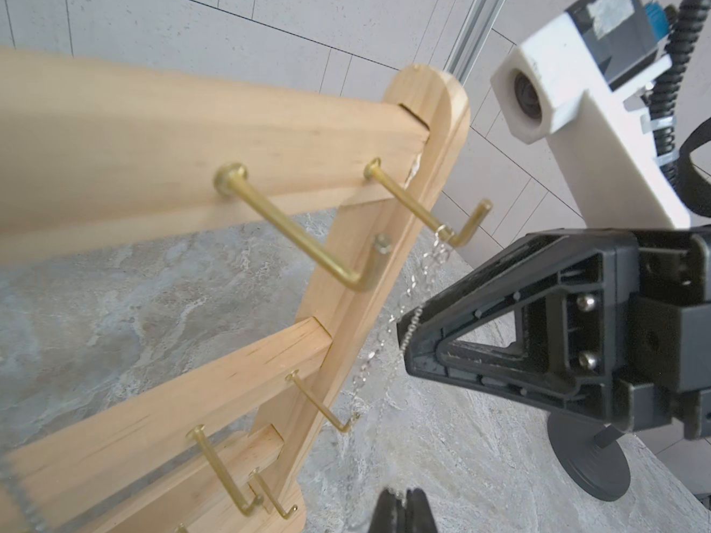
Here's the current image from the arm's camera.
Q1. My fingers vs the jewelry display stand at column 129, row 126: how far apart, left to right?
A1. Left: 0.042 m

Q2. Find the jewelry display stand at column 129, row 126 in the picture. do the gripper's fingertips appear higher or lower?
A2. Lower

